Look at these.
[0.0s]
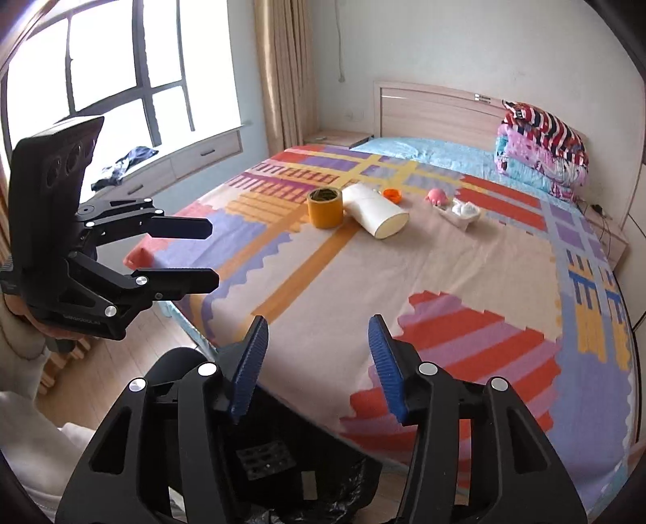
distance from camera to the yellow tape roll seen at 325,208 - 31.0 centimeters
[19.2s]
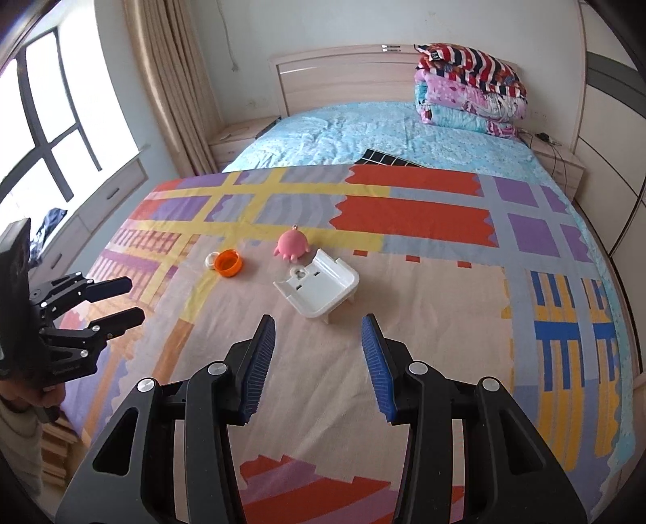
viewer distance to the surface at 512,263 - 19.4 centimeters
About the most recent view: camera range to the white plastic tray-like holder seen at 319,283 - 20.4 centimeters
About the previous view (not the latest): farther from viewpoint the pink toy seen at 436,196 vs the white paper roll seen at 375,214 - the pink toy
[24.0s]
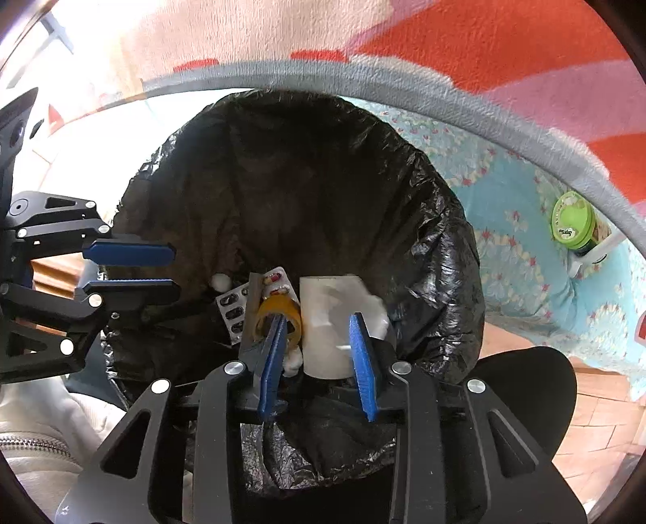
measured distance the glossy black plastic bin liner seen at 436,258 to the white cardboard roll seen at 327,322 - 14.3 centimeters
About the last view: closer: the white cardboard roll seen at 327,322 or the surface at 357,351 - the surface at 357,351
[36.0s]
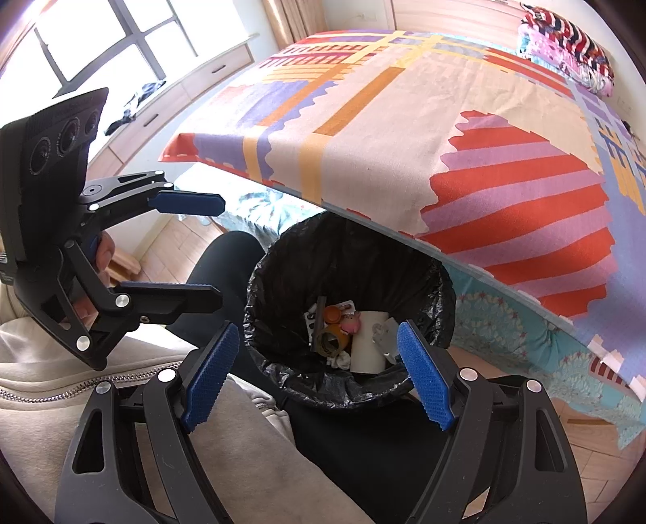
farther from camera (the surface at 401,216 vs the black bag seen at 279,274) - the black bag seen at 279,274
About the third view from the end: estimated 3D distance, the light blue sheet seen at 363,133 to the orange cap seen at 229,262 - 110.0 centimeters
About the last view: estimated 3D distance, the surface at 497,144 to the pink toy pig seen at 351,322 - 31.2 centimeters
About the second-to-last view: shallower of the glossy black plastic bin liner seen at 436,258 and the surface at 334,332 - the glossy black plastic bin liner seen at 436,258
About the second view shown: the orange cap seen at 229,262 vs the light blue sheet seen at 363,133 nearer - the orange cap
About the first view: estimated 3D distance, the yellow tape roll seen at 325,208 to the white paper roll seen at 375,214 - 6.4 centimeters
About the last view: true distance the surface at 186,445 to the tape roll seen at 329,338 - 36.1 centimeters
